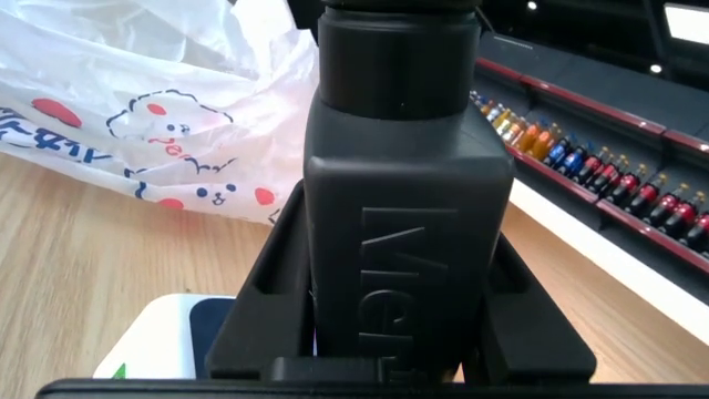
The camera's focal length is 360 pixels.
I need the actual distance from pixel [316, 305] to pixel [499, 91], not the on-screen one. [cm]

268.1 cm

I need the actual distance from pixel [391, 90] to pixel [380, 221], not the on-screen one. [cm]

2.4 cm

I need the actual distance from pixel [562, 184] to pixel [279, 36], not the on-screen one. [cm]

191.5 cm

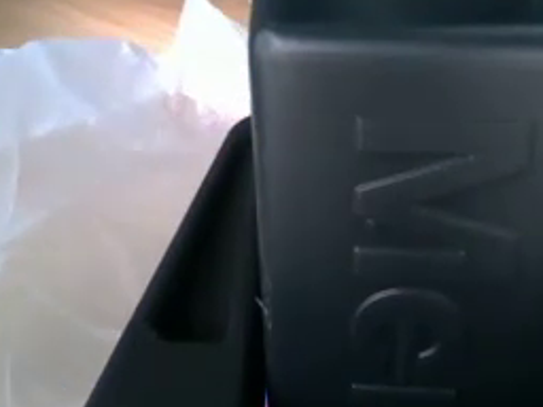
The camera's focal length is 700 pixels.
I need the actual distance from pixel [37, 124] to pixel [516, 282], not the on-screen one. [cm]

35.9 cm

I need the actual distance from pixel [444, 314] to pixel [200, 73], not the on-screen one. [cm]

26.2 cm

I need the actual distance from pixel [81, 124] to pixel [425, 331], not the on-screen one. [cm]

36.4 cm

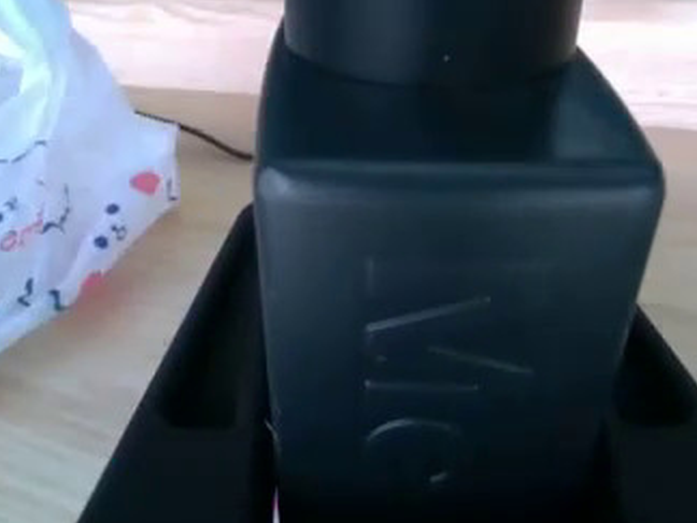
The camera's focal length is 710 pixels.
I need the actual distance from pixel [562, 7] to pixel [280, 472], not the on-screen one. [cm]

5.7 cm

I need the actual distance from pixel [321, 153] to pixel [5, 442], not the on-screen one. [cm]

28.1 cm

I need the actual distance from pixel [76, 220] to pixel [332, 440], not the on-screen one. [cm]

30.2 cm

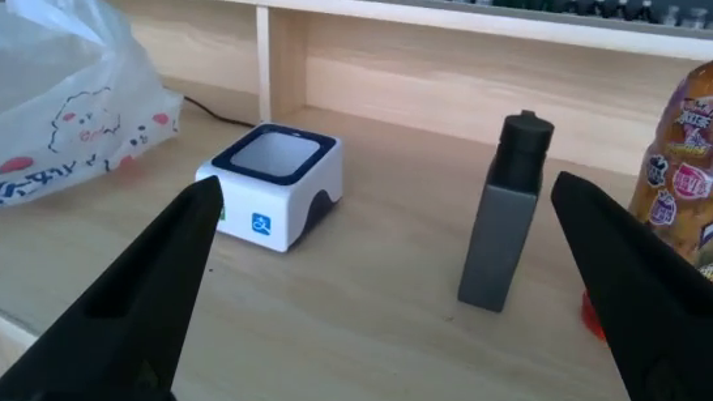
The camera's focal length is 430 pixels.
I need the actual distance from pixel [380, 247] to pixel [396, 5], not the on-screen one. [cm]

23.6 cm

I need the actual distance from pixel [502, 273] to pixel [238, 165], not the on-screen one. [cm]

23.1 cm

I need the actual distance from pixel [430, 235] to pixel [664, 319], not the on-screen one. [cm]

31.9 cm

